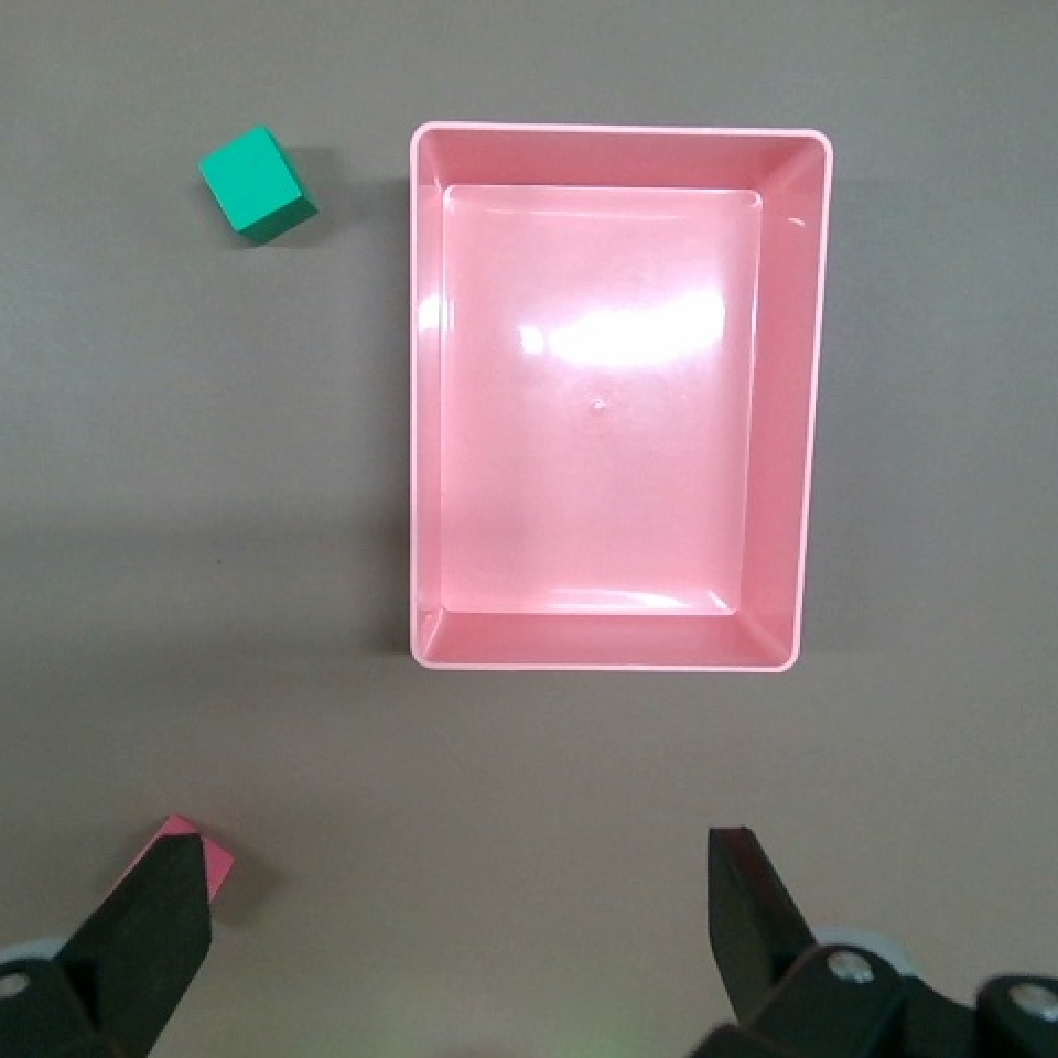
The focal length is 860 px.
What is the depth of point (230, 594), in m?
0.623
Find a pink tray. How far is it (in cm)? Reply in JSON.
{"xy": [807, 397], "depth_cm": 52.2}
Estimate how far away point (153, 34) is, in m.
0.559
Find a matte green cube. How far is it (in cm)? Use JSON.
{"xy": [256, 186], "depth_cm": 52.7}
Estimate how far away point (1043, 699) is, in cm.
63.9
